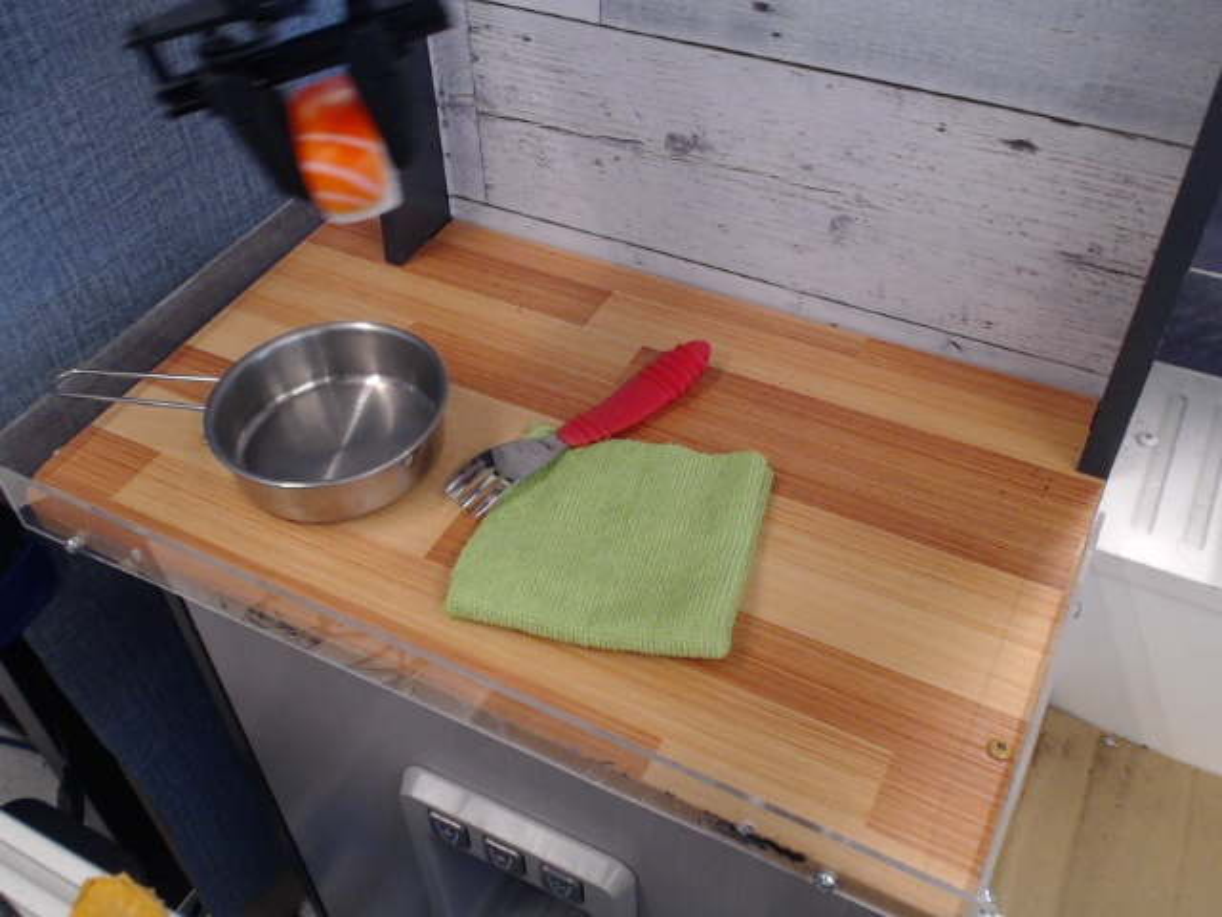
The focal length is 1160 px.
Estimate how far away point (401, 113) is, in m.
0.388
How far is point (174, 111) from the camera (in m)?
0.384
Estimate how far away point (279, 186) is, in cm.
39.9
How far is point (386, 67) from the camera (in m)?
0.377
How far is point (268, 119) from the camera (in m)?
0.381
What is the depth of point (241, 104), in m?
0.377
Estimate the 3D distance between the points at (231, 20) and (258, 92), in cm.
2.4
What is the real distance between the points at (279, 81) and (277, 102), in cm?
1.8
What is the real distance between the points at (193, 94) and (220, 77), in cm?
1.7
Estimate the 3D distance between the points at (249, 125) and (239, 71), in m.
0.017
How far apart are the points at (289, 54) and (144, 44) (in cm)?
4.4
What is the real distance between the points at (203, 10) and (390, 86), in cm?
6.2
